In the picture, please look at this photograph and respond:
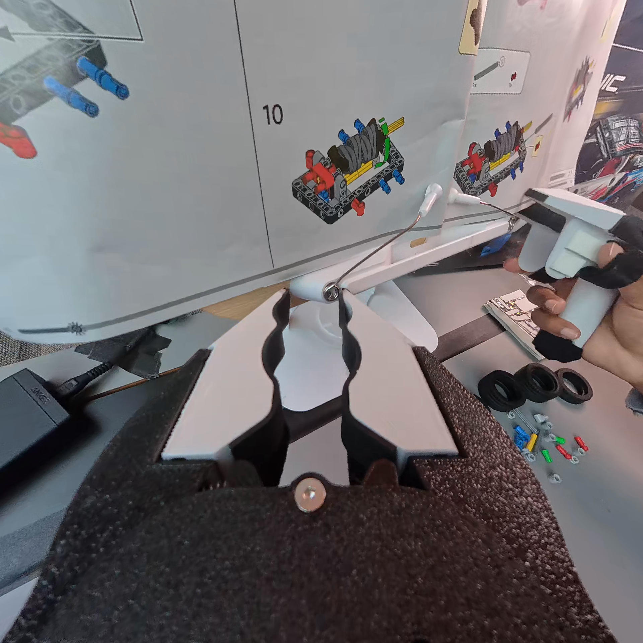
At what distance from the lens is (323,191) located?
12.9 cm

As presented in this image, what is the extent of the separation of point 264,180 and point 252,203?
0.41 inches

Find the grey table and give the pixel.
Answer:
(581, 512)

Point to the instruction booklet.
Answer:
(174, 174)

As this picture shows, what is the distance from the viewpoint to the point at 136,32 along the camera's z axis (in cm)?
7.7

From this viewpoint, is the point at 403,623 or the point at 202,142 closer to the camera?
the point at 403,623

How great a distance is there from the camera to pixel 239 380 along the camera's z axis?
82 mm

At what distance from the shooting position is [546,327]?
26.2cm

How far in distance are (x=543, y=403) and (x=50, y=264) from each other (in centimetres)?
44.1

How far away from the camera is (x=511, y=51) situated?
15.8 centimetres

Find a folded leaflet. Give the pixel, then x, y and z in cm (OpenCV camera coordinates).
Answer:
(511, 313), at (27.7, -1.2, 39.2)

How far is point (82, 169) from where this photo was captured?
8.4cm

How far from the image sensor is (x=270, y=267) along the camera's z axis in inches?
5.24

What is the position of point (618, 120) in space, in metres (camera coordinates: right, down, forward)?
(0.360, -0.244, 0.328)

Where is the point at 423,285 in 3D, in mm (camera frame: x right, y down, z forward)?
(158, -56, 417)

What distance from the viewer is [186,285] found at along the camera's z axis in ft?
0.380

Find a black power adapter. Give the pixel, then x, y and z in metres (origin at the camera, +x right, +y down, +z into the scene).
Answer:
[27,414], at (-0.229, 0.073, 0.211)

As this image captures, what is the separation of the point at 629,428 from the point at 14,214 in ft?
1.778

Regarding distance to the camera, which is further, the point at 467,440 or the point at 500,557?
the point at 467,440

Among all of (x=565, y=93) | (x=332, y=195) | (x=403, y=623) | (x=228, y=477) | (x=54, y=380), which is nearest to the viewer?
(x=403, y=623)

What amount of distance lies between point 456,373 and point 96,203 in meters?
0.354
